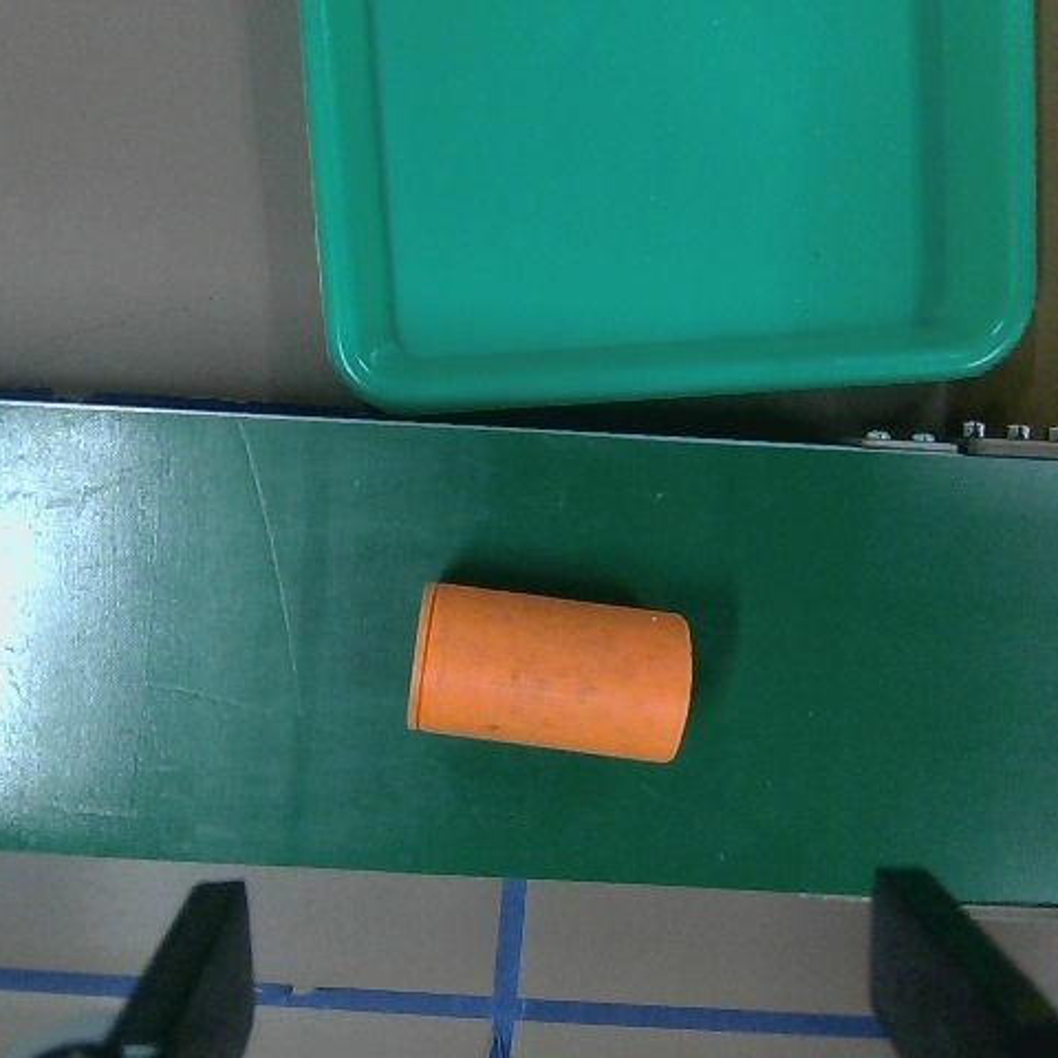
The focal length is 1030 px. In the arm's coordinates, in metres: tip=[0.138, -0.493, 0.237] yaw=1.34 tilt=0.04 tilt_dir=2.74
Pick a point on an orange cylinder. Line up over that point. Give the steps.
Orange cylinder: at (530, 671)
Going straight down, the gripper lands at: (516, 688)
Offset right in the image ≈ 0.004 m
Offset up in the image ≈ 0.005 m
Image right, in the arm's axes = (cos(yaw), sin(yaw)) = (cos(1.34), sin(1.34)) = (0.229, 0.973)
Image up, in the arm's axes = (-sin(yaw), cos(yaw)) = (-0.973, 0.229)
Move = offset right * image right + offset up * image up = 0.004 * (0.229, 0.973) + 0.005 * (-0.973, 0.229) = (-0.004, 0.005) m
New position = tip + move = (0.138, -0.493) + (-0.004, 0.005) = (0.134, -0.488) m
Distance to move = sqrt((-0.004)^2 + 0.005^2) = 0.006 m
Lined up before moving (within 0.02 m)? 0.006 < 0.02, so yes
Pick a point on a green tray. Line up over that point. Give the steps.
Green tray: at (589, 199)
Going straight down, the gripper lands at: (516, 688)
Offset right in the image ≈ 0.032 m
Offset up in the image ≈ 0.164 m
Image right, in the arm's axes = (cos(yaw), sin(yaw)) = (cos(1.34), sin(1.34)) = (0.229, 0.973)
Image up, in the arm's axes = (-sin(yaw), cos(yaw)) = (-0.973, 0.229)
Move = offset right * image right + offset up * image up = 0.032 * (0.229, 0.973) + 0.164 * (-0.973, 0.229) = (-0.152, 0.069) m
New position = tip + move = (0.138, -0.493) + (-0.152, 0.069) = (-0.014, -0.424) m
Distance to move = sqrt((-0.152)^2 + 0.069^2) = 0.167 m
Lined up before moving (within 0.02 m)? 0.167 >= 0.02, so no
